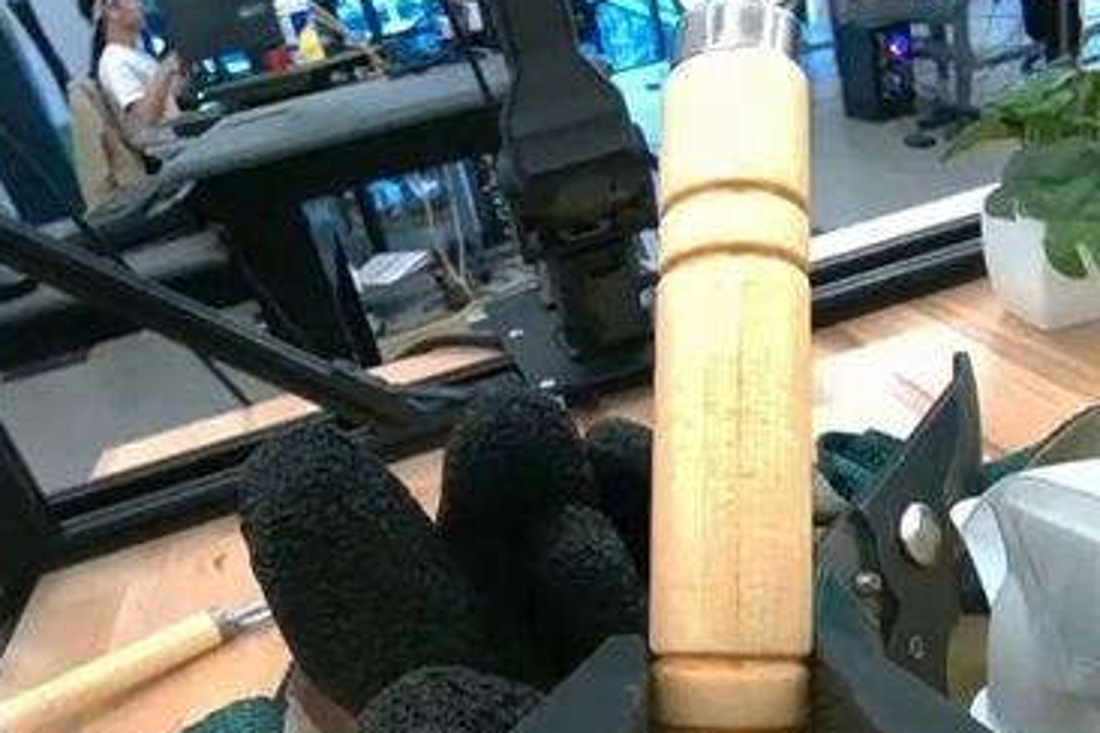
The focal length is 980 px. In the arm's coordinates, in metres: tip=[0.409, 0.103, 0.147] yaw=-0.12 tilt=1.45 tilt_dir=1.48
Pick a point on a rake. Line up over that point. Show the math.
Rake: pixel (731, 413)
Where the gripper would land: (728, 675)
Gap right in the picture ≈ 0.006 m
Gap up in the picture ≈ 0.008 m
Picture right, in the arm's axes = (cos(yaw), sin(yaw)) = (cos(-0.12), sin(-0.12)) = (0.993, -0.120)
Picture up, in the arm's axes = (-sin(yaw), cos(yaw)) = (0.120, 0.993)
Move = gap right × picture right + gap up × picture up = 0.006 × (0.993, -0.120) + 0.008 × (0.120, 0.993) = (0.007, 0.007) m
New position = tip + move = (0.409, 0.103) + (0.007, 0.007) = (0.416, 0.110) m
Length of the move = √(0.007² + 0.007²) = 0.010 m
Lined up before moving (within 0.02 m)? 0.010 < 0.02, so yes
